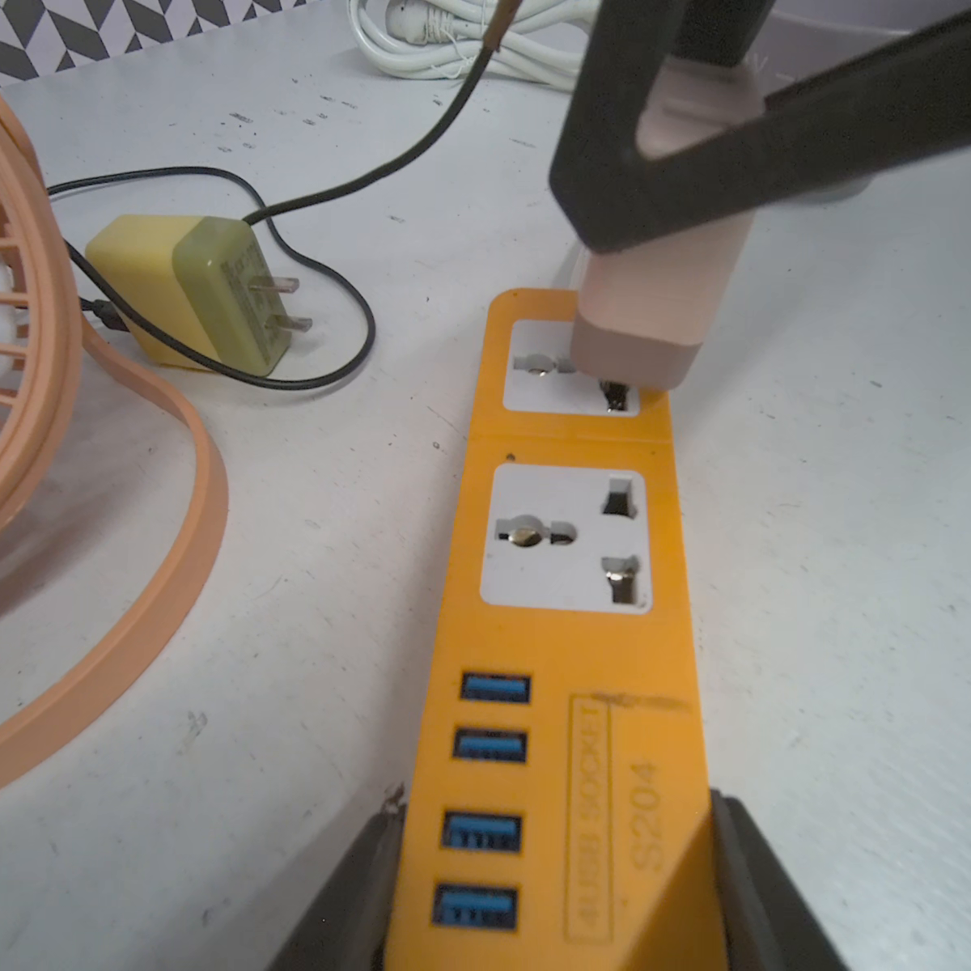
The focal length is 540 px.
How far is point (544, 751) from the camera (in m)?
0.096
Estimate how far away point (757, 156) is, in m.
0.069
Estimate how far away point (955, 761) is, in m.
0.122
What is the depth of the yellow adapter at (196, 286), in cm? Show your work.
Real size ≈ 4.6 cm
Edges: (161, 330), (247, 225)
Size in pixels = √((247 - 161)² + (330 - 225)²) = 136 px
Distance from the camera = focal length · real size / size in pixels = 540 · 4.6 / 136 = 18.3 cm
